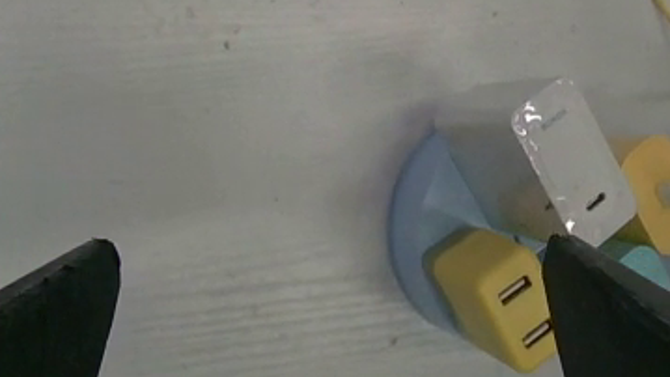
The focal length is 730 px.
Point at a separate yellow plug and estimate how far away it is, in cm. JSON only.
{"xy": [491, 277], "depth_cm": 24.0}
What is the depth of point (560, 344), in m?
0.136
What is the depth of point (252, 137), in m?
0.281
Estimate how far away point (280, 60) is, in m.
0.285
